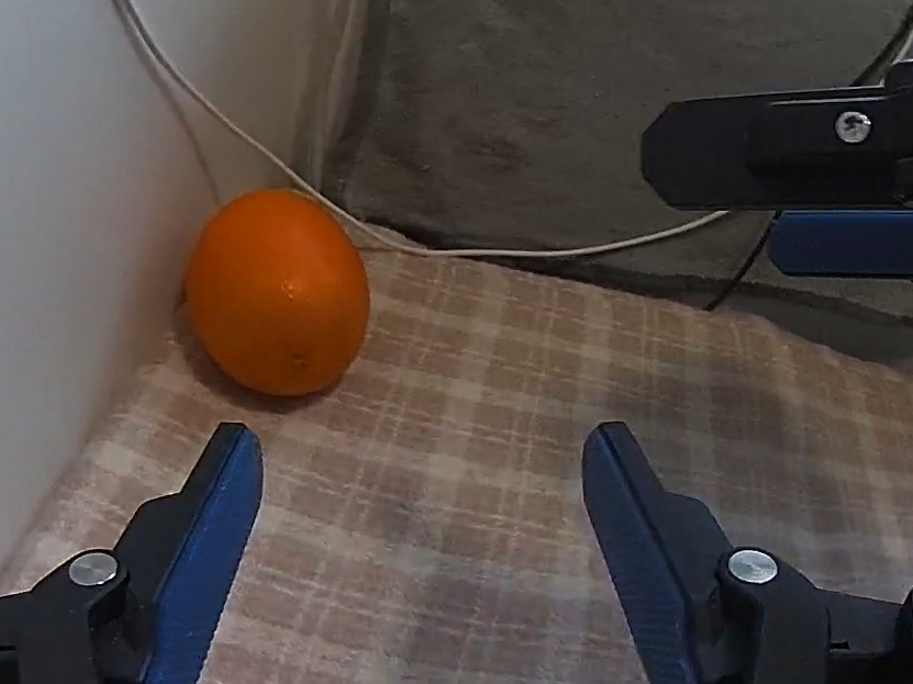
Swinging the camera right or left would put the large orange located at (274, 277) farther from the centre of view. Which is it?
=> right
If you read the photo like a line of Hebrew text, does the large orange located at (274, 277) come before or after the middle?
=> after
